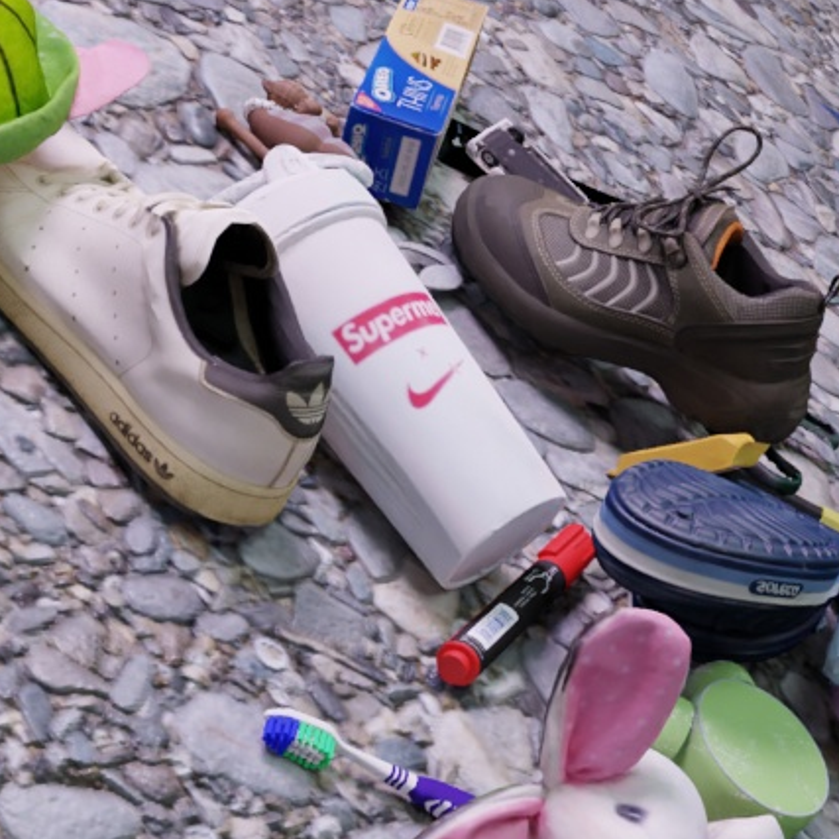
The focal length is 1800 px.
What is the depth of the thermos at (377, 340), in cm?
86.0
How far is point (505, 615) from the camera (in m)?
0.847
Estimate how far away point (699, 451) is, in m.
0.976
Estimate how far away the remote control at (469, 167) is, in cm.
118.5
